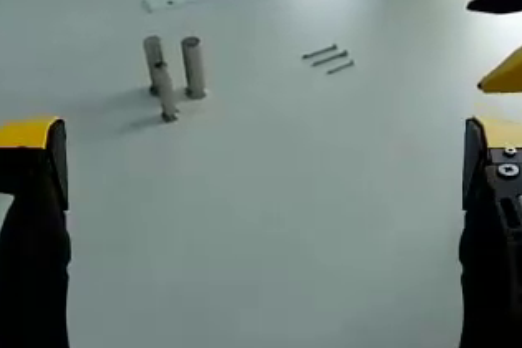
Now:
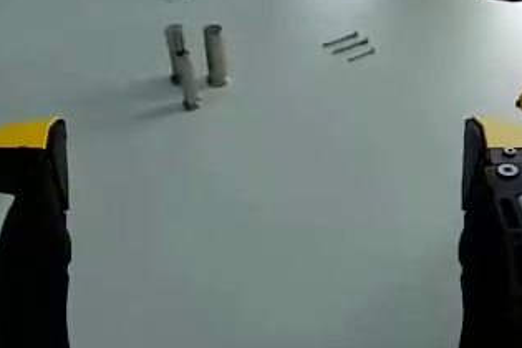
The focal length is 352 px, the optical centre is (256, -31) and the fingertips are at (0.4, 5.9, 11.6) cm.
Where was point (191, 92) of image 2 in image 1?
[169, 104]
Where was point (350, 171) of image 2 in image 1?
[330, 183]
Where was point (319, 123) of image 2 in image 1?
[298, 135]
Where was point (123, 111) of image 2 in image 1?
[103, 122]
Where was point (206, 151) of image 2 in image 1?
[191, 159]
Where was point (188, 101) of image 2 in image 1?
[166, 113]
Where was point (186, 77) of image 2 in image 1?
[164, 88]
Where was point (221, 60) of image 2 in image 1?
[199, 72]
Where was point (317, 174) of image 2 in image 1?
[296, 186]
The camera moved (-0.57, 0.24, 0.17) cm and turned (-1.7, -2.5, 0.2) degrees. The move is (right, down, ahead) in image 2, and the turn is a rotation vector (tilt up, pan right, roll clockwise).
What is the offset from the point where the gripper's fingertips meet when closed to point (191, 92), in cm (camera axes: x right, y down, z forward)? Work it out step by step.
Same point in image 1: (169, 104)
Lens distortion: too large to triangulate
Depth ≈ 32.2 cm
Right of the camera ≈ -6.3 cm
Down from the camera ≈ 11.9 cm
Offset = (right, down, depth) - fingertips = (-6.3, 11.9, 32.2) - (0.4, 5.9, 11.6) = (-6.7, 6.0, 20.6) cm
Between the fingers? no
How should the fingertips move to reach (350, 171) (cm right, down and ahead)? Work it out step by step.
Same point in image 1: (330, 183)
Lens distortion: too large to triangulate
Depth ≈ 24.3 cm
Right of the camera ≈ 7.6 cm
Down from the camera ≈ 16.3 cm
Offset = (right, down, depth) - fingertips = (7.6, 16.3, 24.3) - (0.4, 5.9, 11.6) = (7.2, 10.4, 12.7) cm
Between the fingers? no
